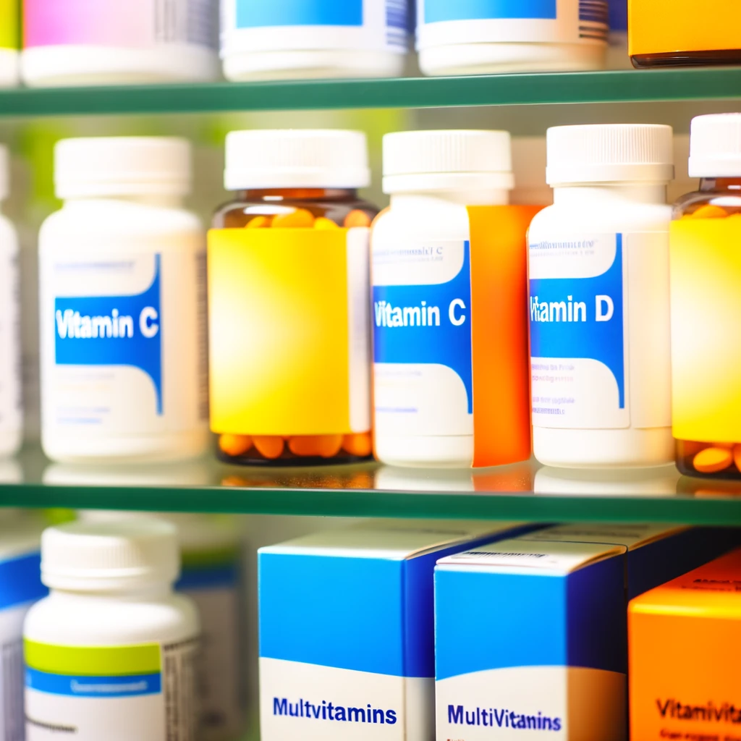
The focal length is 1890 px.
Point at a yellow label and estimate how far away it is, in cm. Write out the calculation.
Location: (279, 331)
Opposite edges: (275, 229), (282, 435)
Apparent span = sqrt((282 - 275)**2 + (435 - 229)**2) = 206 px
True span ~ 6.7 cm
Distance from the camera = focal length * true span / apparent span = 1890 * 6.7 / 206 = 61.5 cm
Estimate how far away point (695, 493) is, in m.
0.563
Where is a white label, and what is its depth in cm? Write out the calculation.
Location: (123, 338)
Opposite edges: (114, 433), (141, 239)
Apparent span = sqrt((141 - 114)**2 + (433 - 239)**2) = 196 px
True span ~ 6.5 cm
Distance from the camera = focal length * true span / apparent span = 1890 * 6.5 / 196 = 62.7 cm
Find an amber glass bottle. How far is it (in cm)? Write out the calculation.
Location: (298, 302)
Opposite edges: (289, 462), (295, 133)
Apparent span = sqrt((295 - 289)**2 + (462 - 133)**2) = 329 px
True span ~ 10.7 cm
Distance from the camera = focal length * true span / apparent span = 1890 * 10.7 / 329 = 61.5 cm
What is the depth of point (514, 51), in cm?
59.1
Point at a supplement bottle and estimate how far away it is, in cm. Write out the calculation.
Location: (603, 299)
Opposite edges: (597, 465), (609, 124)
Apparent span = sqrt((609 - 597)**2 + (465 - 124)**2) = 341 px
True span ~ 10.5 cm
Distance from the camera = focal length * true span / apparent span = 1890 * 10.5 / 341 = 58.2 cm
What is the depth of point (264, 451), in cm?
62.4
